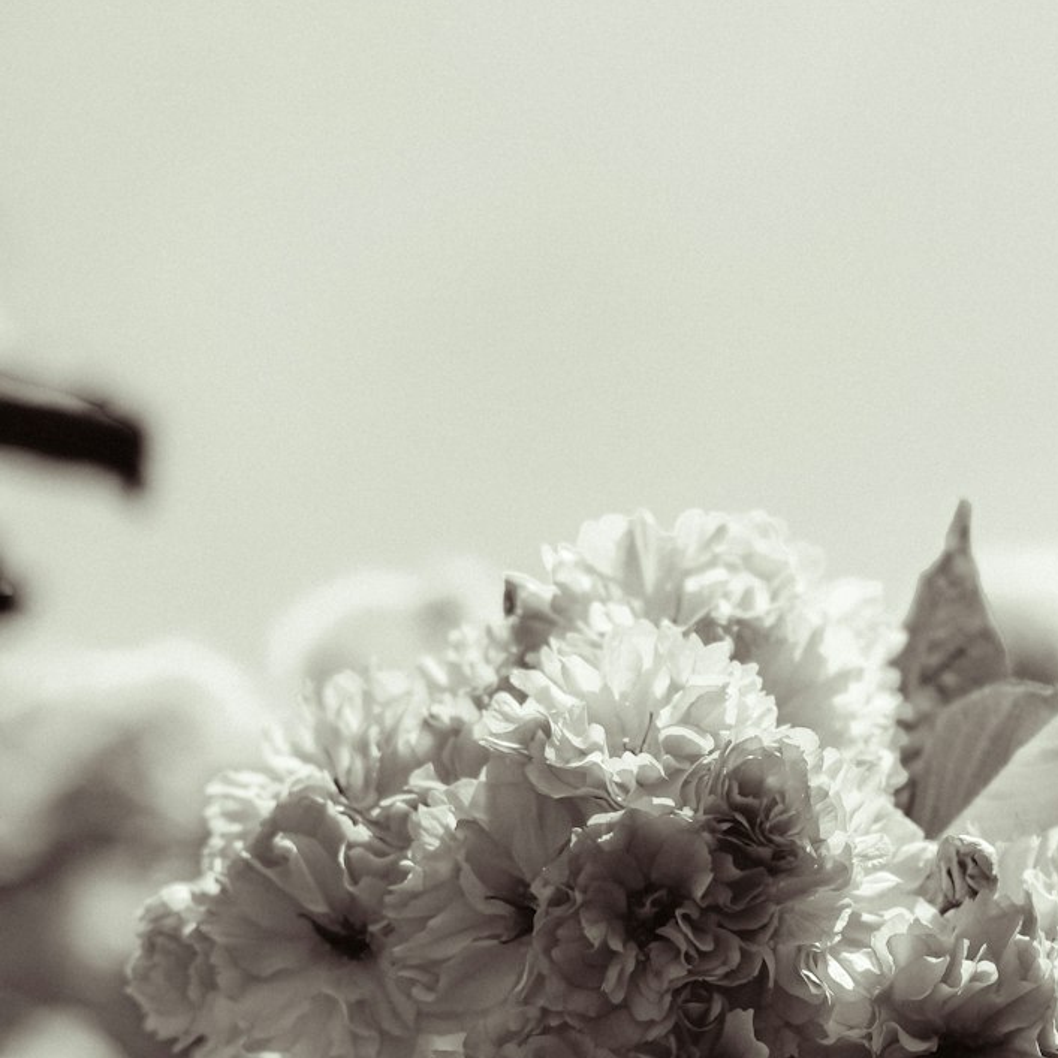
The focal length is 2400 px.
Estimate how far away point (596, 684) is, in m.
0.265
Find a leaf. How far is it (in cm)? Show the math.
Pixel: (948, 638)
Endpoints: (916, 768), (965, 500)
Span in the image = sqrt((965 - 916)^2 + (768 - 500)^2) = 272 px
Actual span: about 3.8 cm
Distance from the camera = focal length * actual span / span in the image = 2400 * 3.8 / 272 = 33.5 cm
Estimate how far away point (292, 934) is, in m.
0.285
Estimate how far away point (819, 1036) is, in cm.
26.4
